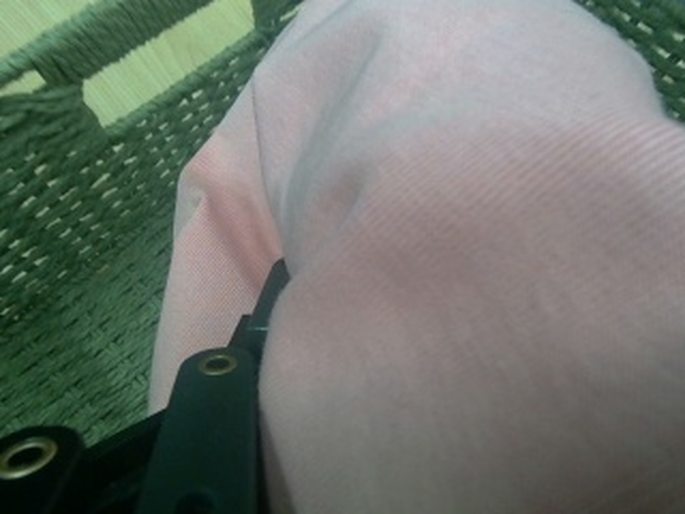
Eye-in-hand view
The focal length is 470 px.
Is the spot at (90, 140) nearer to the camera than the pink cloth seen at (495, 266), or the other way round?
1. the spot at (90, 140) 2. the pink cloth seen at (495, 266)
2
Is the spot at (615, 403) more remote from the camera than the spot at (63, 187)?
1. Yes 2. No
2
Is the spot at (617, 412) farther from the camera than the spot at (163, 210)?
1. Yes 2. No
2
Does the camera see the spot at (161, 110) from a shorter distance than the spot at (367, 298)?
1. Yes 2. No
2
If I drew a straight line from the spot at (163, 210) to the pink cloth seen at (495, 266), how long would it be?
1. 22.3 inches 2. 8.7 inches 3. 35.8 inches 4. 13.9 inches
2
